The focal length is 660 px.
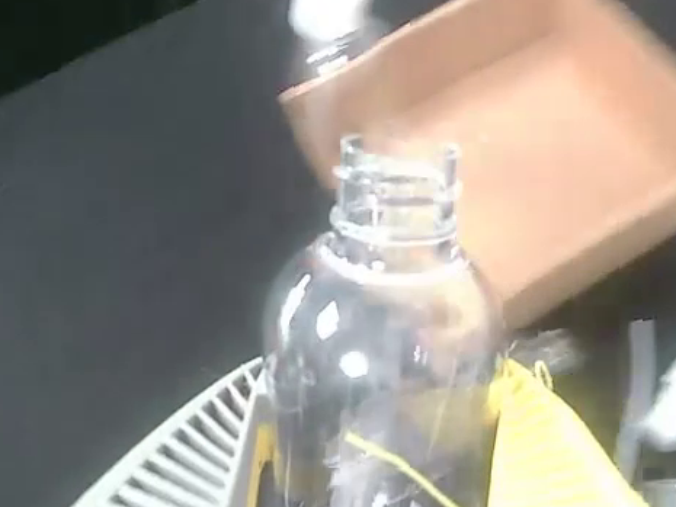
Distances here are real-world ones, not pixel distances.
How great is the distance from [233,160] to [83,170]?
10.3cm

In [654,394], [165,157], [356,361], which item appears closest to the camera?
[356,361]

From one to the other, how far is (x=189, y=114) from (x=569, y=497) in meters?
0.396

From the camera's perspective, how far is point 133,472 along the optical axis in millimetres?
95

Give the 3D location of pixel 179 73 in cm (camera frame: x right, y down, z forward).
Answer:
(-10.8, -12.3, 46.4)

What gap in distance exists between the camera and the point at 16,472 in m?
0.349

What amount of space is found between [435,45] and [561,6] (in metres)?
0.080

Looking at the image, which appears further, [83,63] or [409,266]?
[83,63]

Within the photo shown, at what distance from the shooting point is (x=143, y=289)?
1.264ft

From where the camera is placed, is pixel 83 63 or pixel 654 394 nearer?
pixel 654 394

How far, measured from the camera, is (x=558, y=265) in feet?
0.962

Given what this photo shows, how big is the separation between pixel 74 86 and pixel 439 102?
10.32 inches

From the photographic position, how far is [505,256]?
342 millimetres

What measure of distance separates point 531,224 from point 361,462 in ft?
0.883

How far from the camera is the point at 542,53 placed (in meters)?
0.402

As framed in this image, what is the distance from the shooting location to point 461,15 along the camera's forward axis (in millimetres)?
380

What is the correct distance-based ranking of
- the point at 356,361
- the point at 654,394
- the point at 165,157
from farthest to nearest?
1. the point at 165,157
2. the point at 654,394
3. the point at 356,361

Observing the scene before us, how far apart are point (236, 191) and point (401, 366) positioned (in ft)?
1.036

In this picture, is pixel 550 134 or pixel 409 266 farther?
pixel 550 134

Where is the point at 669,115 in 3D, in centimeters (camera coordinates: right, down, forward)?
(17.2, -7.1, 33.8)

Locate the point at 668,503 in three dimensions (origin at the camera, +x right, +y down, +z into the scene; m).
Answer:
(0.137, 0.104, 0.267)

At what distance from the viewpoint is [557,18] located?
1.308 feet

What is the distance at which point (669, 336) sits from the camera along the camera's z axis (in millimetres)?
302
